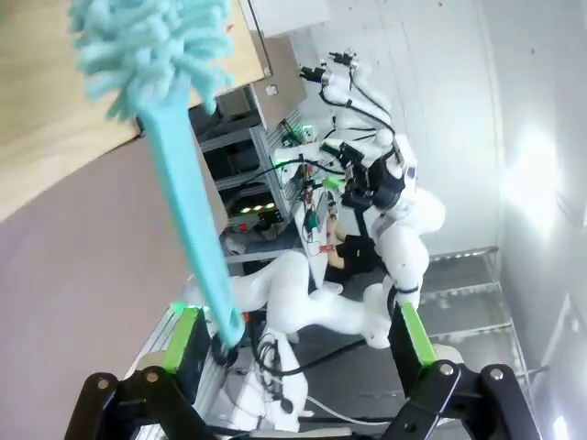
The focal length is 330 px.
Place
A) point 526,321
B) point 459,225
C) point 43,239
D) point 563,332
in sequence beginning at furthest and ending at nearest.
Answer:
point 459,225 → point 526,321 → point 563,332 → point 43,239

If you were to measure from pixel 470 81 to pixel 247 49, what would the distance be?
3100 mm

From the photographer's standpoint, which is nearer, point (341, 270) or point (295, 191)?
point (295, 191)

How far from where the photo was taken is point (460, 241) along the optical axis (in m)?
3.802

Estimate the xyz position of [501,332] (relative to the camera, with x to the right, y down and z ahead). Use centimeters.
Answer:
(209.9, 108.6, 281.1)

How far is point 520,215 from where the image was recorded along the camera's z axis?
2.797 m

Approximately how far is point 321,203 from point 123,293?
1.999 m

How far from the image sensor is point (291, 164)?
2.012 m

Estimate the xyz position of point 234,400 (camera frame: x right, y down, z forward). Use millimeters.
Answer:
(-215, 621, 1059)

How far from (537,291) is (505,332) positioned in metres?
0.595

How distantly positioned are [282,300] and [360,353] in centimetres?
257.0

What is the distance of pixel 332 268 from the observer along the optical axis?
108.09 inches

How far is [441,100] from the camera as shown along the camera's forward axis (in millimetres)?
2984

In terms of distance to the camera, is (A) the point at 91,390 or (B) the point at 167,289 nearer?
(A) the point at 91,390

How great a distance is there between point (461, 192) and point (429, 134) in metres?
0.797

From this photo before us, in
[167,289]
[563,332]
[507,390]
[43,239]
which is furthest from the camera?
[563,332]

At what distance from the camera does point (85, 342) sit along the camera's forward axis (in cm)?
51.4

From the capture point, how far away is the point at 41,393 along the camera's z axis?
0.391m

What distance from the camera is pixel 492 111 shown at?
2.887 meters

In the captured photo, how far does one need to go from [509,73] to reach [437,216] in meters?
2.800

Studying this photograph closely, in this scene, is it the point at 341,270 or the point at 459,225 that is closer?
the point at 341,270

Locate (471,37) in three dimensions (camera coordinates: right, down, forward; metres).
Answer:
(1.736, -1.849, 2.566)

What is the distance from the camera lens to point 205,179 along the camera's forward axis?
100.6cm
